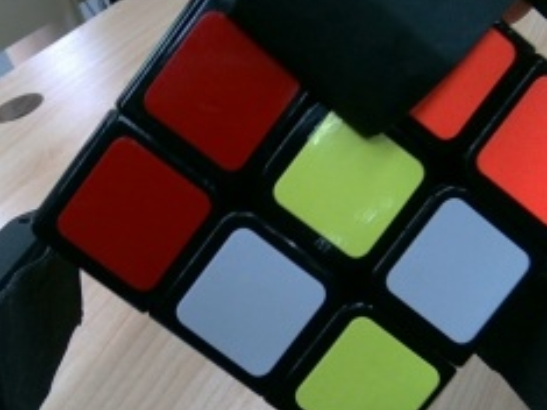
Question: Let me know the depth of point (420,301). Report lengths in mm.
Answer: Roughly 81 mm.

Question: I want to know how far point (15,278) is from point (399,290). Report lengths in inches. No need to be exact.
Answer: About 2 in apart.

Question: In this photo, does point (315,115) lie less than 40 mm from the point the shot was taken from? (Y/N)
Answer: N.

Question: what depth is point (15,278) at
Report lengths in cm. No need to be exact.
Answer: The camera is 7 cm from point (15,278).

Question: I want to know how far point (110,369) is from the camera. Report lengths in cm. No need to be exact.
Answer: Roughly 21 cm from the viewpoint.

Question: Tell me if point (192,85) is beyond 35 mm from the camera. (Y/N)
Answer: Y.

